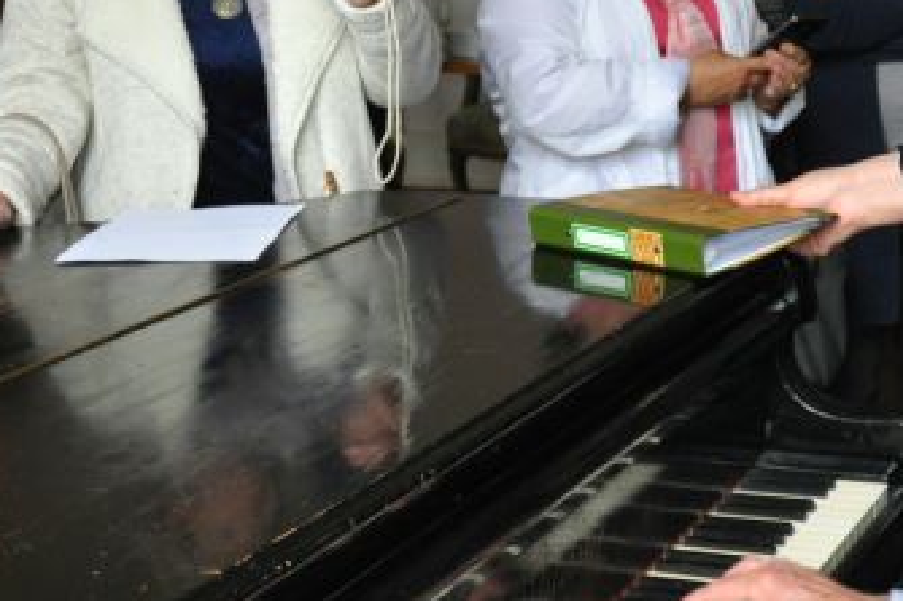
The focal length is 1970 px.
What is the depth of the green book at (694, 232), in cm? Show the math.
Edges: (530, 207), (792, 247)
Real span ≈ 30.1 cm
Span in pixels = √((792 − 530)² + (247 − 207)²) = 265 px
Depth = focal length × real span / span in pixels = 1970 × 30.1 / 265 = 223.8 cm
